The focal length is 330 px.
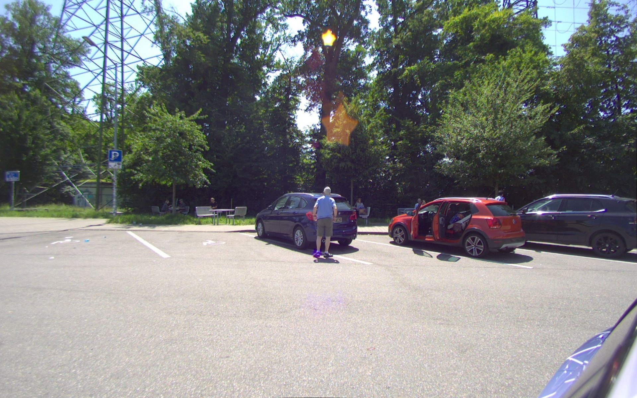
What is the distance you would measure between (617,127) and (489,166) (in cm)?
908

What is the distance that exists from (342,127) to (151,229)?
10.9m

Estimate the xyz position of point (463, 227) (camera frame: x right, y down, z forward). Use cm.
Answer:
(402, 82, 885)

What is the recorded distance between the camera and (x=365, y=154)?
57.8ft

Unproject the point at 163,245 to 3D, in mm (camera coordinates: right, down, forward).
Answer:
(-4411, 1408, 9658)

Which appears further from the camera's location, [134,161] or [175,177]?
[134,161]

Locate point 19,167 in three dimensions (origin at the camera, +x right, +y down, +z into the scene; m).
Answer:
(-23.42, -2.10, 26.21)

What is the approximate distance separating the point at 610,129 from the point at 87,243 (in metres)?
26.5

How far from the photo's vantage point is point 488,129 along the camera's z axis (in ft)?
50.5

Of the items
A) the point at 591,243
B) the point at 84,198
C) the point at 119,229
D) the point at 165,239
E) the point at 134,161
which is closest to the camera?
the point at 591,243

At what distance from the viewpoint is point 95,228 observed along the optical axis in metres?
14.2

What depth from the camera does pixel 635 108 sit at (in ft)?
72.2

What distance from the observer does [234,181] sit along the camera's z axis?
26.7 metres

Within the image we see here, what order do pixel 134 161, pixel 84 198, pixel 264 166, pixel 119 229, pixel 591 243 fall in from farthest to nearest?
pixel 84 198
pixel 134 161
pixel 264 166
pixel 119 229
pixel 591 243

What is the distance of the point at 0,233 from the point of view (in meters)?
12.4

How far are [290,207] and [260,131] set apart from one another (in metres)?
21.5

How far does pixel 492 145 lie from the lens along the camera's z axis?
16.3 m

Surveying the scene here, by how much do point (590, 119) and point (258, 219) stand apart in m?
22.5

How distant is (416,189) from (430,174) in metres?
1.68

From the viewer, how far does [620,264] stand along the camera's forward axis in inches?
292

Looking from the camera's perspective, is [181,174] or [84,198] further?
[84,198]

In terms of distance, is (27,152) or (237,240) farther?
(27,152)

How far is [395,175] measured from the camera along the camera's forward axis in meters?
25.0
